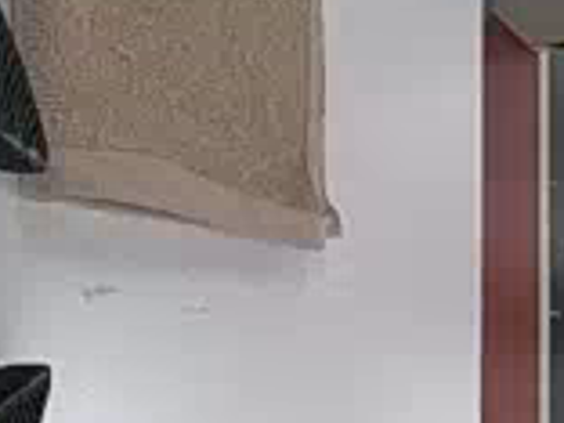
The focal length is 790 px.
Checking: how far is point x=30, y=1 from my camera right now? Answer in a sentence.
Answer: The z-distance from the camera to point x=30, y=1 is 26.0 cm.
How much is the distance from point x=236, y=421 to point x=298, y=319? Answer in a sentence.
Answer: The 3D distance between point x=236, y=421 and point x=298, y=319 comes to 6.0 cm.
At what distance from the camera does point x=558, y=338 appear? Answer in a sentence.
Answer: From the lens, point x=558, y=338 is about 305.5 cm away.
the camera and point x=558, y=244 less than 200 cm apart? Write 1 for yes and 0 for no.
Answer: 0
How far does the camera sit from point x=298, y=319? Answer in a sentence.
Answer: Relative to the camera, point x=298, y=319 sits at a depth of 36.3 cm.
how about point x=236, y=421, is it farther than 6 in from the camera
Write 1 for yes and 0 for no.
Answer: 1
